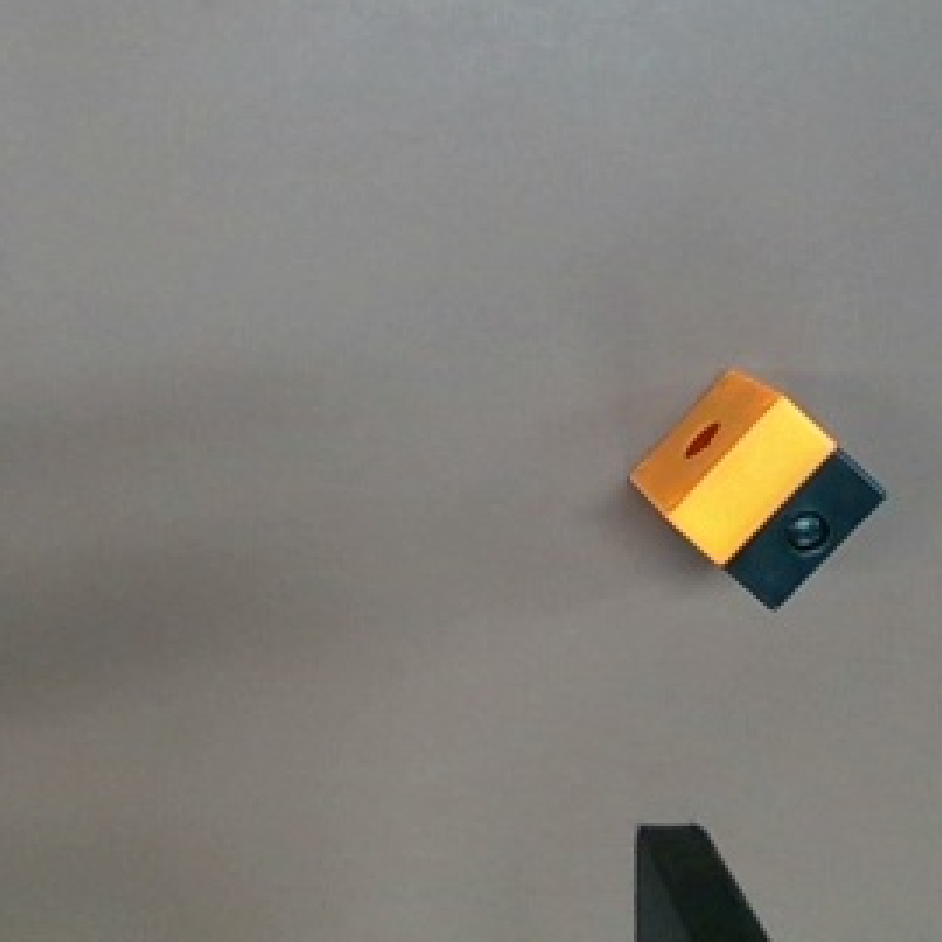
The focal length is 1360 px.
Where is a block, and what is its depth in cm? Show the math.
Location: (751, 481)
Edges: (687, 417), (825, 556)
Size in the image = √((825 - 687)² + (556 - 417)²) = 196 px
True size ≈ 8.7 cm
Depth = focal length × true size / size in the image = 1360 × 8.7 / 196 = 60.4 cm
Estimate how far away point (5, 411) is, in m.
0.63
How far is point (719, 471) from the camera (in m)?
0.57
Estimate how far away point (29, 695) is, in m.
0.66
